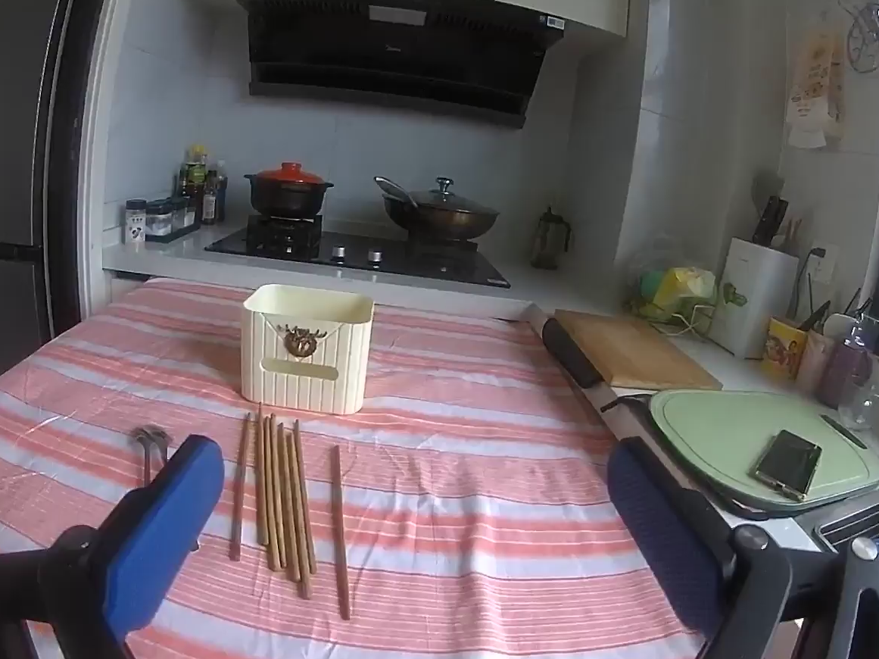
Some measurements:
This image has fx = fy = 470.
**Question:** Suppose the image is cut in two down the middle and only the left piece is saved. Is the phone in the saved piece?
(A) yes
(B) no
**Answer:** (B)

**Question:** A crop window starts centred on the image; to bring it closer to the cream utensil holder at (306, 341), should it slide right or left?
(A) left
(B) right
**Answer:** (A)

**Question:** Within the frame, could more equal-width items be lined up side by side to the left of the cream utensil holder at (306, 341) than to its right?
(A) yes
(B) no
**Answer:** (B)

